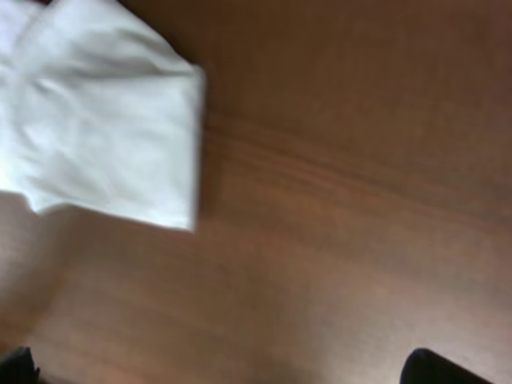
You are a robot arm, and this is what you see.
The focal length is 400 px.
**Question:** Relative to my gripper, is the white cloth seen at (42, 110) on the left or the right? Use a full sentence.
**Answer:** To bring the tool in line with the white cloth seen at (42, 110), nudge it left.

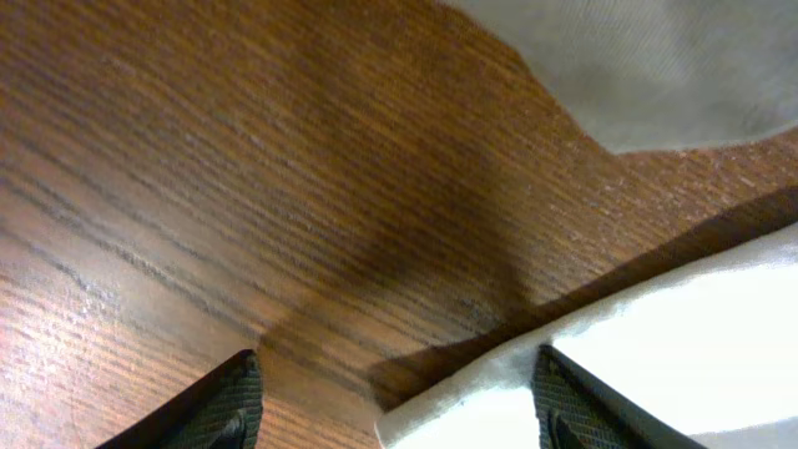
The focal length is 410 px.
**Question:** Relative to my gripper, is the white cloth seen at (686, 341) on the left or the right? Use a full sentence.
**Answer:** To bring the tool in line with the white cloth seen at (686, 341), nudge it right.

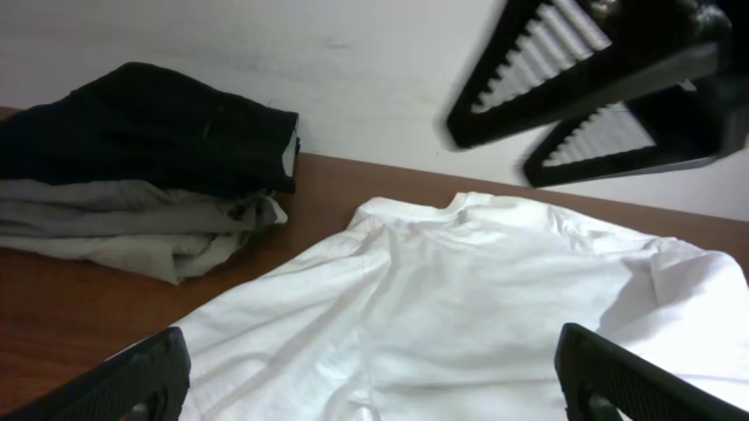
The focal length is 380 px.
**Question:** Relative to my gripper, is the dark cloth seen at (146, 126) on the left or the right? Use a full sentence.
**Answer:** To bring the tool in line with the dark cloth seen at (146, 126), nudge it left.

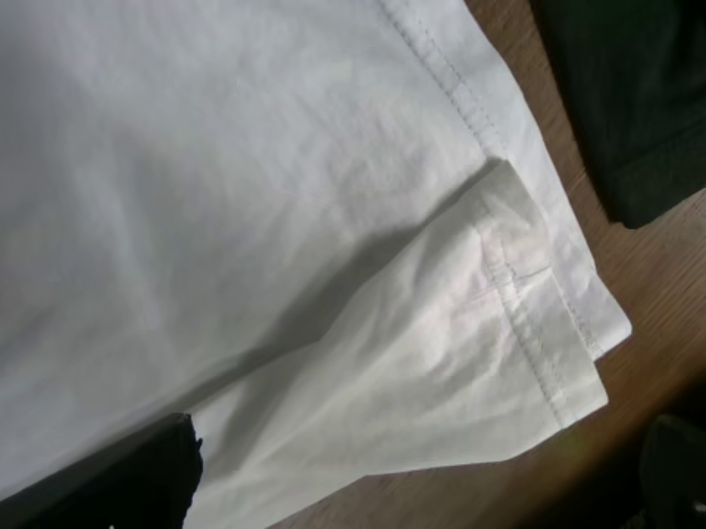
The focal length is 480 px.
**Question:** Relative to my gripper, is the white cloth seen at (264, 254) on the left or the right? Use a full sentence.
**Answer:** To bring the tool in line with the white cloth seen at (264, 254), nudge it left.

